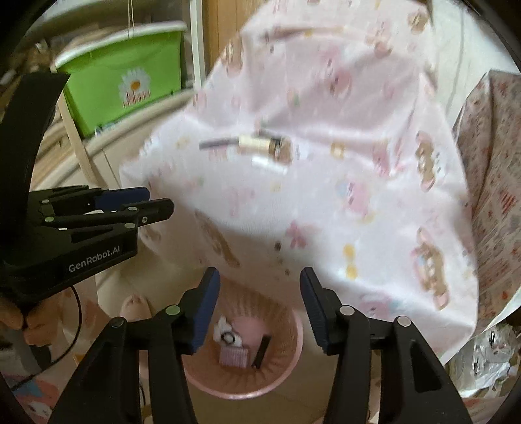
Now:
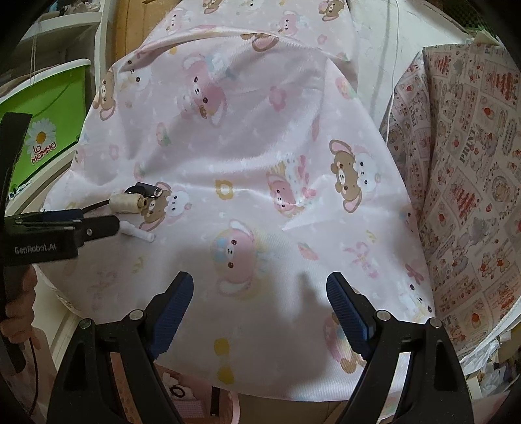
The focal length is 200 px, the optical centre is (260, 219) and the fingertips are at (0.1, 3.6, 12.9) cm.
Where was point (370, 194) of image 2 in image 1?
[441, 180]
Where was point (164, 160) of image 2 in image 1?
[289, 118]
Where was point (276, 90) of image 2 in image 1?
[388, 85]
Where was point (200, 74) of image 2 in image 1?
[334, 59]
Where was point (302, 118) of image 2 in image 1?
[402, 110]
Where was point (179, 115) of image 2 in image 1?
[312, 86]
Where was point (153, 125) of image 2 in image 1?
[283, 88]
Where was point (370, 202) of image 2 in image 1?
[439, 186]
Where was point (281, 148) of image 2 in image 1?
[386, 129]
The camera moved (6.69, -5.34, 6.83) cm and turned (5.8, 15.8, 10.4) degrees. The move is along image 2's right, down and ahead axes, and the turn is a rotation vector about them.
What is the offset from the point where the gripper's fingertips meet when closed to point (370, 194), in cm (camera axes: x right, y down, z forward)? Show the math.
Match in image 1: (441, 180)
Lens distortion: too large to triangulate
Depth by eye ~ 24.3 cm
Right of the camera ~ 15.1 cm
Down from the camera ~ -3.5 cm
Offset = (right, down, depth) - fingertips = (15.1, -3.5, 24.3) - (0.1, 3.6, 12.9) = (15.0, -7.1, 11.4) cm
Between the fingers? no
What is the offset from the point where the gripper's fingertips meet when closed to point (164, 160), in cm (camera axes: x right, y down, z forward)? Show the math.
Match in image 1: (289, 118)
Lens distortion: too large to triangulate
Depth by eye ~ 24.4 cm
Right of the camera ~ -13.1 cm
Down from the camera ~ -8.1 cm
Offset = (right, down, depth) - fingertips = (-13.1, -8.1, 24.4) - (0.1, 3.6, 12.9) = (-13.2, -11.7, 11.5) cm
Between the fingers? no
